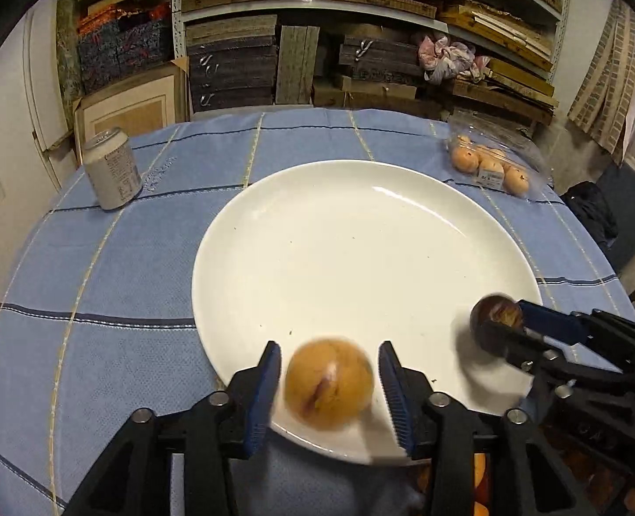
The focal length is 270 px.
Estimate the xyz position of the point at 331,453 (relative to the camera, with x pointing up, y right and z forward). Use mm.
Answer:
(-84, 5, 94)

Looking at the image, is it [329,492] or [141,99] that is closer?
[329,492]

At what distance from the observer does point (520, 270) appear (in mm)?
182

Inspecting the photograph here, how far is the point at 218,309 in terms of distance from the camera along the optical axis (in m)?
0.150

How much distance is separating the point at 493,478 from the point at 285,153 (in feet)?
1.209

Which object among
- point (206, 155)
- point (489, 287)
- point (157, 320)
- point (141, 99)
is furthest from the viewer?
point (141, 99)

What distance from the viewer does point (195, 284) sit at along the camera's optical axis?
0.490ft

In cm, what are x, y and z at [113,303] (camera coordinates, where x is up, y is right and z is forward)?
(-3.4, -17.3, 17.8)

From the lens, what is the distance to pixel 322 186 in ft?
0.825

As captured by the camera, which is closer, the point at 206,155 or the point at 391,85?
the point at 206,155

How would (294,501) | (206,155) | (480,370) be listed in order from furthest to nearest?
(206,155), (480,370), (294,501)

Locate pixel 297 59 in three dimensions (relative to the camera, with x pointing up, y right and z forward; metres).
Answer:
(0.879, -0.100, 0.951)

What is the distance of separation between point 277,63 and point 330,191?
107.9cm

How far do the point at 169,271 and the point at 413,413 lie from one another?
0.682 ft

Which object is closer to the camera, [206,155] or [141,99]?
[206,155]

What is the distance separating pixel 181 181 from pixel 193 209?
7.0cm

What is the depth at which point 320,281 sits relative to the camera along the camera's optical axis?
19.6 centimetres

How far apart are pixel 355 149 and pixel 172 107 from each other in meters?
0.986

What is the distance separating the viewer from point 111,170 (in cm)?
22.7

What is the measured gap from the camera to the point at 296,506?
10.0 cm

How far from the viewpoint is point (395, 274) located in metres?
0.203

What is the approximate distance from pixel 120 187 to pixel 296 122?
0.953 feet

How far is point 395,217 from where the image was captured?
9.73 inches
